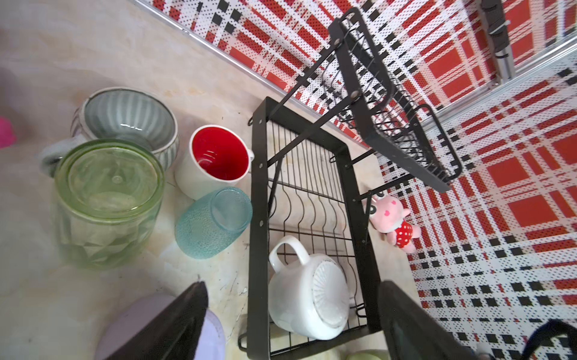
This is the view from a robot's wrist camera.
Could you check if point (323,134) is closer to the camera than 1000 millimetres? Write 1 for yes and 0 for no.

1

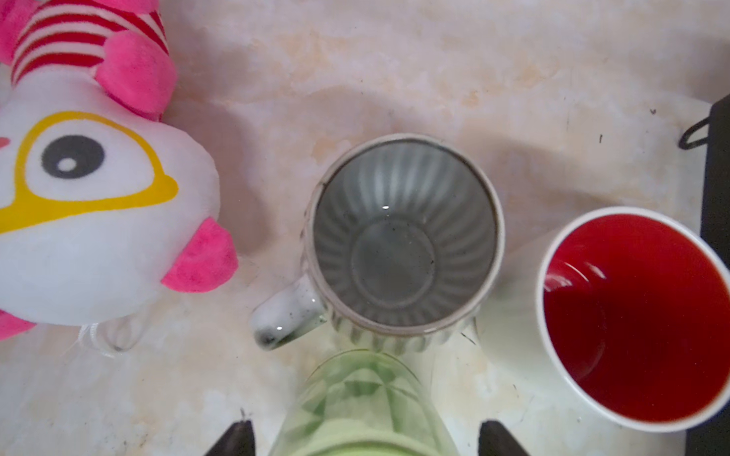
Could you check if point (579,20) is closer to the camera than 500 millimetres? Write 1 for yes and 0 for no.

1

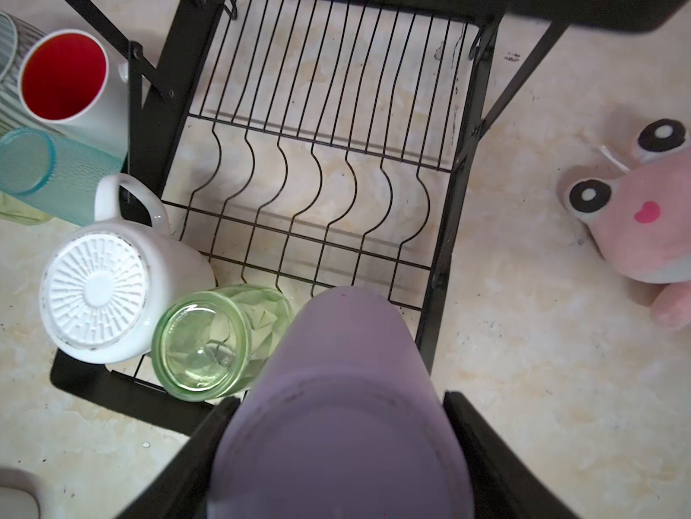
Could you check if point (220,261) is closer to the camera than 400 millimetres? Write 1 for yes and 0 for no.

1

